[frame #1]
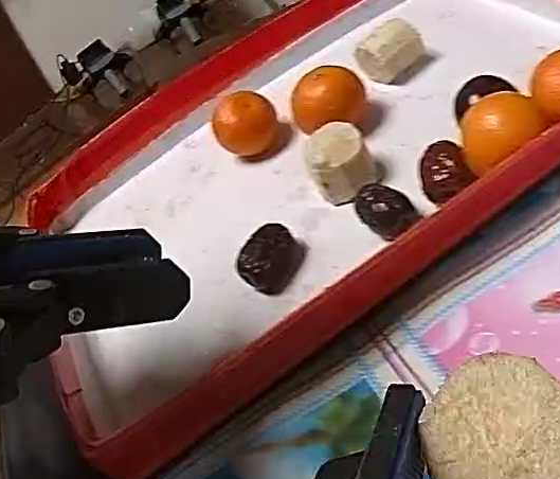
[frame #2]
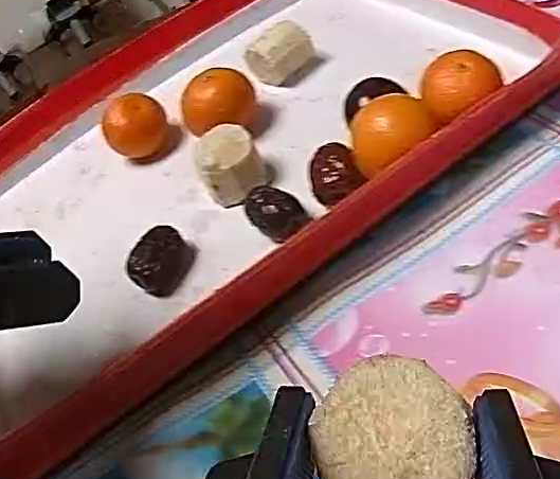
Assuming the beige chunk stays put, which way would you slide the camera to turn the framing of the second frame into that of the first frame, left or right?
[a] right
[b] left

b

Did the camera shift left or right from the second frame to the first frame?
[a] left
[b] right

a

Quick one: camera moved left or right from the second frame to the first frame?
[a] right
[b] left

b

